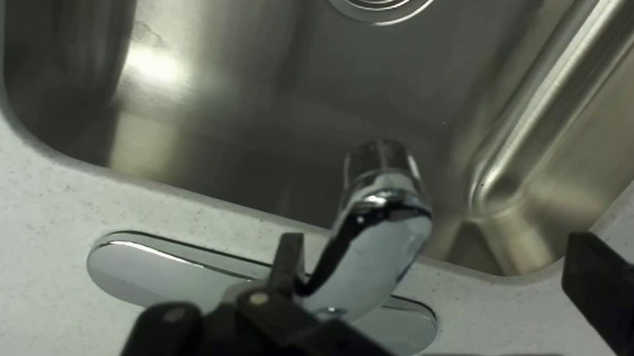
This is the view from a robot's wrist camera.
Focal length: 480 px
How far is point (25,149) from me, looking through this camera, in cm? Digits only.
28.0
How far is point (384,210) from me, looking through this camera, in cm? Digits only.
13.2
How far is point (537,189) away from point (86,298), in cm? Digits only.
37.4
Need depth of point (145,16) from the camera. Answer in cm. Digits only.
38.8
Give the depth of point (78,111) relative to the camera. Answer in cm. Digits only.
34.9
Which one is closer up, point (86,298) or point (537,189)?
point (86,298)
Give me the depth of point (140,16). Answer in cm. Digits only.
38.7
